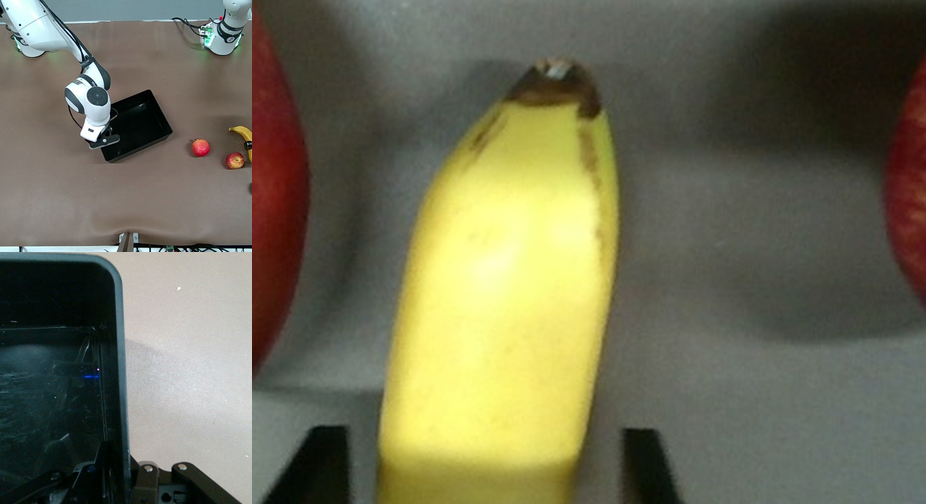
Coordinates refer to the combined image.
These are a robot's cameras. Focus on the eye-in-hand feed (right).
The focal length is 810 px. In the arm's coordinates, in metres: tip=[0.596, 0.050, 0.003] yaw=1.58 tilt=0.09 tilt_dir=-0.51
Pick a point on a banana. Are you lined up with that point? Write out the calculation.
Banana: at (495, 394)
Going straight down, the gripper lands at: (482, 497)
Offset right in the image ≈ 0.006 m
Offset up in the image ≈ 0.036 m
Image right, in the arm's axes = (cos(yaw), sin(yaw)) = (cos(1.58), sin(1.58)) = (-0.009, 1.000)
Image up, in the arm's axes = (-sin(yaw), cos(yaw)) = (-1.000, -0.009)
Move = offset right · image right + offset up · image up = 0.006 · (-0.009, 1.000) + 0.036 · (-1.000, -0.009) = (-0.036, 0.006) m
New position = tip + move = (0.596, 0.050) + (-0.036, 0.006) = (0.560, 0.056) m
Distance to move = √((-0.036)² + 0.006²) = 0.036 m
Lined up (within 0.02 m)? 0.036 ≥ 0.02, so no
